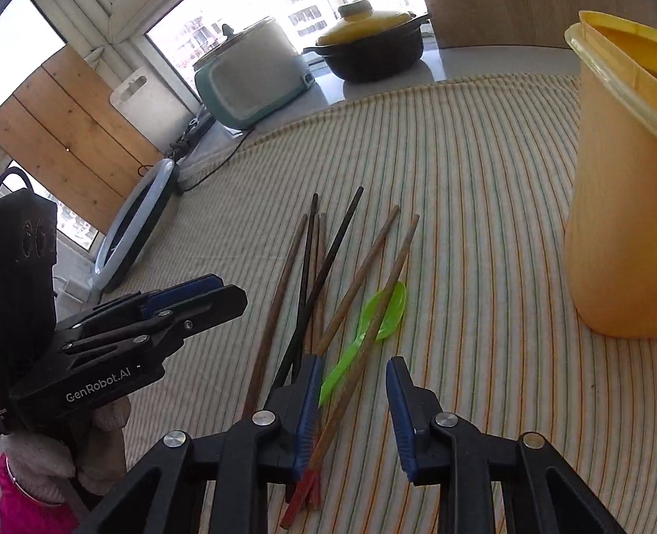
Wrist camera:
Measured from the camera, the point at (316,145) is 31 cm away.
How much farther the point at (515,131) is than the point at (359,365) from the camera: 4 cm.
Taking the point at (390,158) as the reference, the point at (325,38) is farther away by 7 cm.
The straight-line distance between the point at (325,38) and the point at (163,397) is 48 cm.
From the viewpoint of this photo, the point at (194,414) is 21 cm away.
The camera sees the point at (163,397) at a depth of 23 cm.
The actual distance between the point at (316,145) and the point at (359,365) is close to 25 cm.
